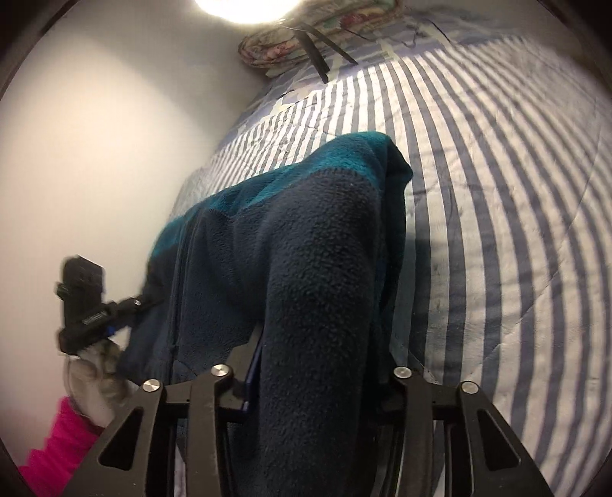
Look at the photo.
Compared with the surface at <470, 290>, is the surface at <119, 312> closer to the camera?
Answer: No
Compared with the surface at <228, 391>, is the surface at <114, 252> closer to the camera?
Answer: No
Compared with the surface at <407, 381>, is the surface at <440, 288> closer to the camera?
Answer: No
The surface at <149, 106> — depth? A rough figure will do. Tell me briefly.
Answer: Depth: 459 mm.
